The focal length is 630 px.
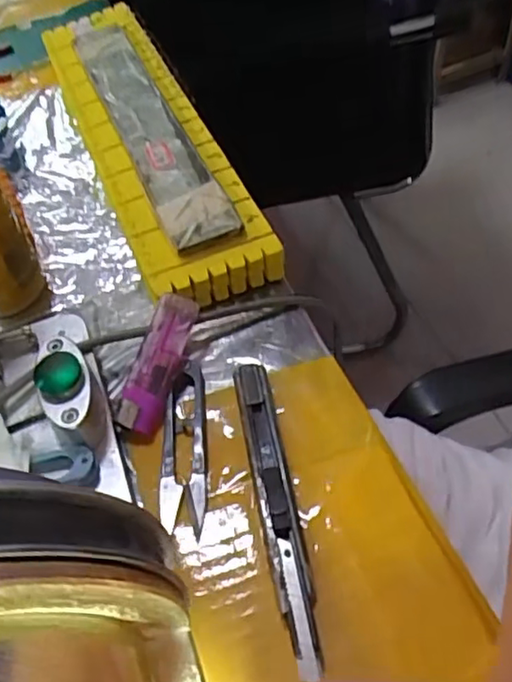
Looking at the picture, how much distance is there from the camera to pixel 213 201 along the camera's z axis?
39.7cm

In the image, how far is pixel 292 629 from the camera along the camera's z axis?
0.254 metres

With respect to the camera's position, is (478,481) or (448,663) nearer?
(448,663)

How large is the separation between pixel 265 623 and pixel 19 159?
1.368 ft

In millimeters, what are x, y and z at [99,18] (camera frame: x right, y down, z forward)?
(-138, -282, 570)

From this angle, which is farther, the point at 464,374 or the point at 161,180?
the point at 464,374

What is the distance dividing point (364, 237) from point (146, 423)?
79.4 centimetres

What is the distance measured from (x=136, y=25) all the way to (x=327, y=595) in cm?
49.1

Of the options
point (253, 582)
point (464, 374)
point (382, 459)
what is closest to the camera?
point (253, 582)

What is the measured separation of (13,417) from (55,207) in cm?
20.4

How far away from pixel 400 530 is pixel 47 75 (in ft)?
1.627

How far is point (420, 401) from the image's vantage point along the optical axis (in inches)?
18.73

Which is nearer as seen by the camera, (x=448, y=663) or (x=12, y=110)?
(x=448, y=663)

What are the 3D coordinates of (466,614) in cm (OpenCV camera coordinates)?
(8.6, 11.2, 25.7)

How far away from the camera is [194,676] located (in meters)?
0.138

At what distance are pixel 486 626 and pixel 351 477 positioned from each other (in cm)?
8.4

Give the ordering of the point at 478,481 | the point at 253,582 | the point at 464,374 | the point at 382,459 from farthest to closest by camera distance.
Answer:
the point at 464,374
the point at 478,481
the point at 382,459
the point at 253,582

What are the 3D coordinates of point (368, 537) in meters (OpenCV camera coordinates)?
(0.050, 0.089, 0.282)

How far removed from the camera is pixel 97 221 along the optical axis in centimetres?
45.4

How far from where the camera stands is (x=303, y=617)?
25.6 centimetres

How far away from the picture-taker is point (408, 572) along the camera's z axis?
271 millimetres

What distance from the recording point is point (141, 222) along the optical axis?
40.3 centimetres

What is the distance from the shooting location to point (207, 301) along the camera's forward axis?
385 millimetres
